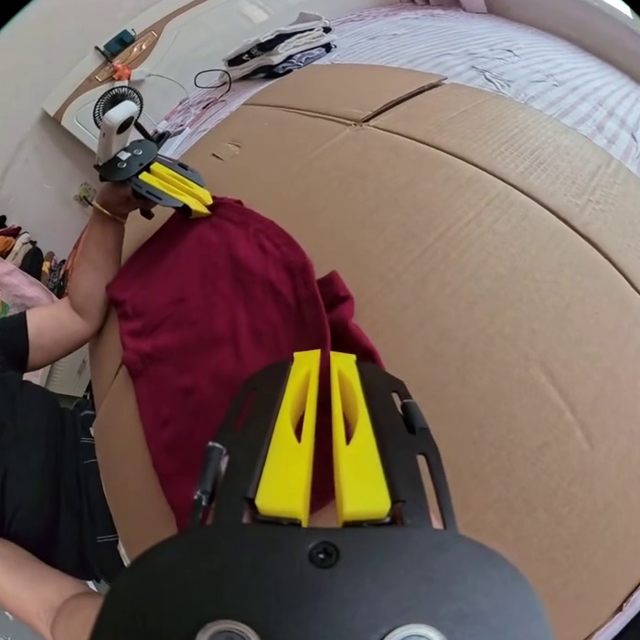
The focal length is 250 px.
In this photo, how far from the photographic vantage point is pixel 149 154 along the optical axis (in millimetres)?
439

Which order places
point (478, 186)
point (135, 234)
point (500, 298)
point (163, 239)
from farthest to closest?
point (135, 234)
point (163, 239)
point (478, 186)
point (500, 298)

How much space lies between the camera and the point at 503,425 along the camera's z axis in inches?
8.80

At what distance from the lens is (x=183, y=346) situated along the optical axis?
41.0cm

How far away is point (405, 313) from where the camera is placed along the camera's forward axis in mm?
315

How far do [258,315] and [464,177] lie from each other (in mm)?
409

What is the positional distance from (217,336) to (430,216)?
37.7cm

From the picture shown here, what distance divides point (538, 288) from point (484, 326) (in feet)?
0.329

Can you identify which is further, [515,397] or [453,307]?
[453,307]

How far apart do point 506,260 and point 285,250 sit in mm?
325

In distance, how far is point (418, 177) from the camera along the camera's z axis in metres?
0.394

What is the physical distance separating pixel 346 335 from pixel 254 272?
0.636 feet

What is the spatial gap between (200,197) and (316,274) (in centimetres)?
34.1

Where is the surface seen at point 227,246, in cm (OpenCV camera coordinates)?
(-17.3, -14.1, 45.8)

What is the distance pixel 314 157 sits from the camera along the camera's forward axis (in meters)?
0.510

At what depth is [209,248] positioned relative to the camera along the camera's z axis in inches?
18.84

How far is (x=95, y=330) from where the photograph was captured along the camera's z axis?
0.630 meters

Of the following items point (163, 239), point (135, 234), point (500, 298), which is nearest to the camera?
point (500, 298)

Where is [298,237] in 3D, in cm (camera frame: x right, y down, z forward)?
(-3.6, -14.2, 42.7)

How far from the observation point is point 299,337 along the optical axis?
1.081 ft

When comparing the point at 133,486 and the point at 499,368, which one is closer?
the point at 499,368

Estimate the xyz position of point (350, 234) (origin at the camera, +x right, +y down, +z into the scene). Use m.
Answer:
(0.048, -0.135, 0.393)

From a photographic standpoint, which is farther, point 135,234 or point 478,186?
point 135,234
